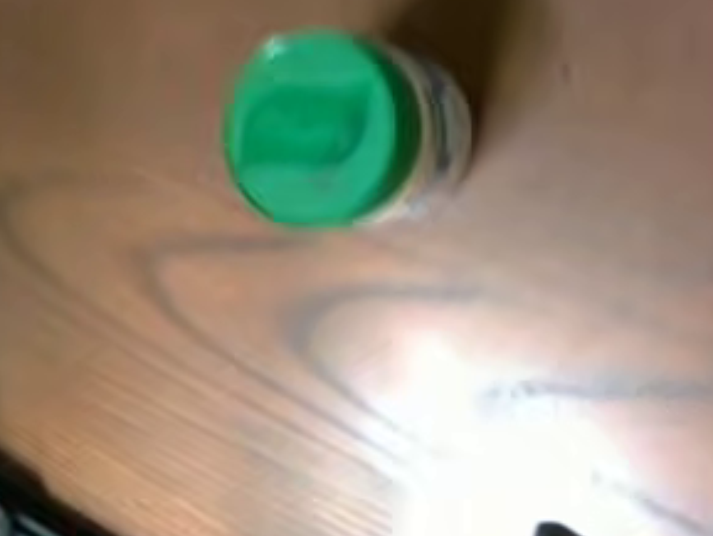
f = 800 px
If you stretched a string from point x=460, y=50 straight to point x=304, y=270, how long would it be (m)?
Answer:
About 0.115 meters.
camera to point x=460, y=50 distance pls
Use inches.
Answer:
Depth: 13.0 inches.
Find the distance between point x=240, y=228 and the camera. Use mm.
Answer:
Point x=240, y=228 sits about 382 millimeters away.
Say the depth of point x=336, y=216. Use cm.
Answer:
About 26.8 centimeters.
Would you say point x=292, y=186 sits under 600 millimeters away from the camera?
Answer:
Yes
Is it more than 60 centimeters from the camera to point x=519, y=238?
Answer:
No
